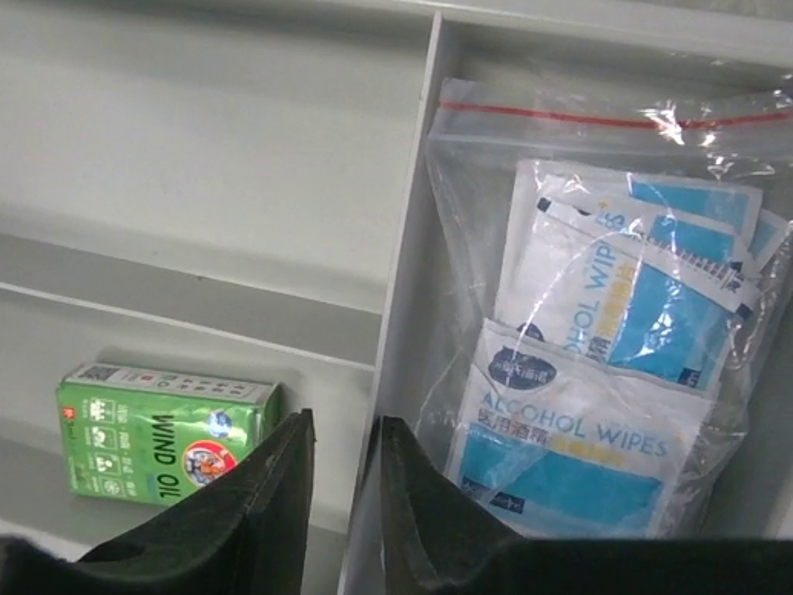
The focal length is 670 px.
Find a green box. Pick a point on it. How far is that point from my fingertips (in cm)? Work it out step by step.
Where the fingertips would meet: pixel (343, 429), depth ≈ 14.9 cm
Green box: pixel (160, 428), depth ≈ 16.8 cm
Forward = object depth - fingertip depth = 16.8 - 14.9 = 1.9 cm
Right of the fingertips ≈ -4.7 cm
Down from the fingertips ≈ 0.2 cm
Distance = √(forward² + right² + down²) = √(1.9² + (-4.7)² + 0.2²) = 5.1 cm
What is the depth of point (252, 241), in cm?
16.9
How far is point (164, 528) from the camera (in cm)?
8.2
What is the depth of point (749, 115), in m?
0.13
